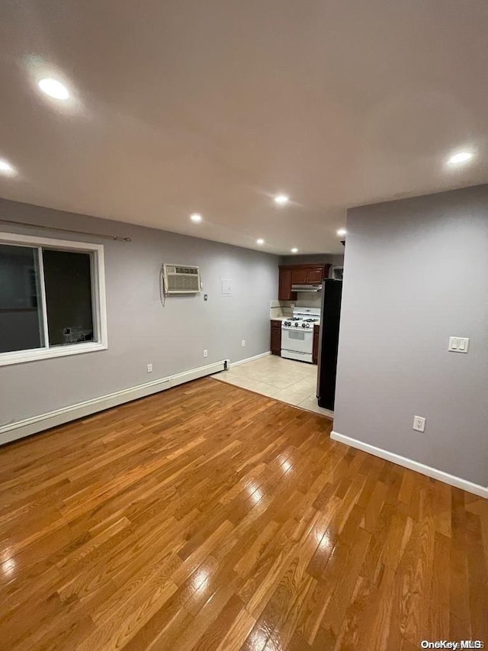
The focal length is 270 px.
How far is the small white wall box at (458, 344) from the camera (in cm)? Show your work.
Opposite edges: (448, 345), (469, 345)
Actual size ~ 16.2 cm
Size in pixels = 469 - 448 = 21 px
Distance = focal length * actual size / size in pixels = 270 * 16.2 / 21 = 208.3 cm
